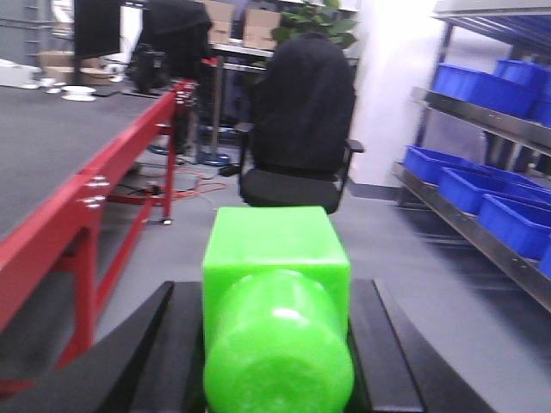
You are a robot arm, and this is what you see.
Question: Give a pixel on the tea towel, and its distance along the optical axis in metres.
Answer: I can't tell, because I don't see any tea towel.

